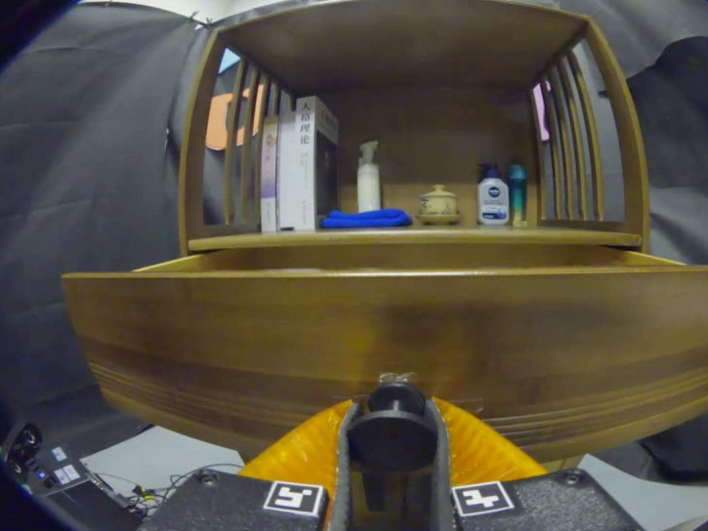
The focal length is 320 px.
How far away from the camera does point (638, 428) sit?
108mm

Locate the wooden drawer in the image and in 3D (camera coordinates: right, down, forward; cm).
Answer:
[409, 341], at (2.3, 3.7, 12.9)

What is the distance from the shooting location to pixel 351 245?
0.311 metres

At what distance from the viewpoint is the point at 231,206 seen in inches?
17.89

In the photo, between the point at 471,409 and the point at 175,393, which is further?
the point at 175,393

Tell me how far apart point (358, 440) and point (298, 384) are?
5.4cm

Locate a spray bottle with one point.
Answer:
(369, 177)

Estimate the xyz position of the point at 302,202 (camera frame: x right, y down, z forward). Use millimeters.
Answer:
(-88, -119, 509)

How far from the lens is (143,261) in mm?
995

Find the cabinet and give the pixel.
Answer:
[411, 27]

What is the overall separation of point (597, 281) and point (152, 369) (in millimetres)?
256

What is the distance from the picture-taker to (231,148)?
43.2 cm

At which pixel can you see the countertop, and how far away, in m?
(565, 237), 0.257 m

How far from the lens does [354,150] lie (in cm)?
63.8

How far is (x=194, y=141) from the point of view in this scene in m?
0.349

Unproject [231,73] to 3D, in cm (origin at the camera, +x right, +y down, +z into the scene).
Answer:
(-57.6, -95.8, 104.2)

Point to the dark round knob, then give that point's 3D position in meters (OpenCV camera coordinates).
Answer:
(394, 426), at (0.012, 0.064, 0.095)

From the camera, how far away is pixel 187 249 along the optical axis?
1.167ft

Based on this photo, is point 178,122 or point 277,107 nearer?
point 277,107

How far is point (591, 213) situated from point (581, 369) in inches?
15.00

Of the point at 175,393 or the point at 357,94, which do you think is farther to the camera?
the point at 357,94

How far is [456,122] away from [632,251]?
483 millimetres

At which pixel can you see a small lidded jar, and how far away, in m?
[438, 206], 0.543 m
